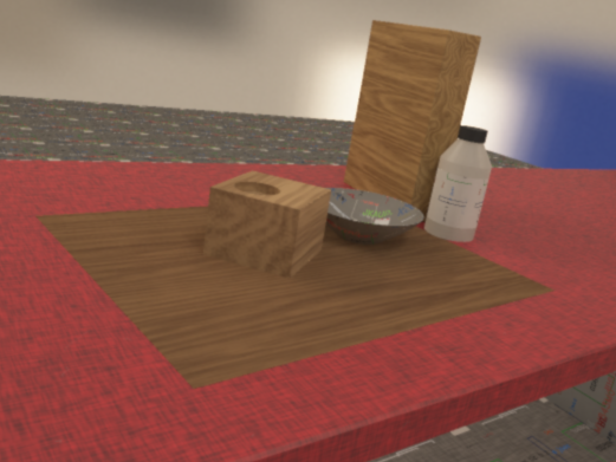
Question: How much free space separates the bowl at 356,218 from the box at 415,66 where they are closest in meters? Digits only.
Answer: 0.042

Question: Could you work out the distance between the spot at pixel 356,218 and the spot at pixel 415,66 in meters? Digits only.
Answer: 0.186

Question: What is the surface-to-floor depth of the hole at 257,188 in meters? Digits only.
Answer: 0.008

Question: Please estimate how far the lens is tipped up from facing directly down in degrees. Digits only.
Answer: 72

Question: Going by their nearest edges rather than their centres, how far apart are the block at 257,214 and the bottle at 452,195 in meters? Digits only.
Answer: 0.159

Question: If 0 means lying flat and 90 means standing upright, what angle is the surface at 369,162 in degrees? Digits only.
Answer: 90

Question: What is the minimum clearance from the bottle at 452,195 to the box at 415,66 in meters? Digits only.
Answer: 0.007

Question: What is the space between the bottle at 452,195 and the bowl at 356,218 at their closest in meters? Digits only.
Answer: 0.037

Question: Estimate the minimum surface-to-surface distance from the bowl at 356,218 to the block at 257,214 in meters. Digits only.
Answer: 0.009

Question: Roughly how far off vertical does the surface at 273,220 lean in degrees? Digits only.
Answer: 0

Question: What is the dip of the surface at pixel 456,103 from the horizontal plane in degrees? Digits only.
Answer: 90

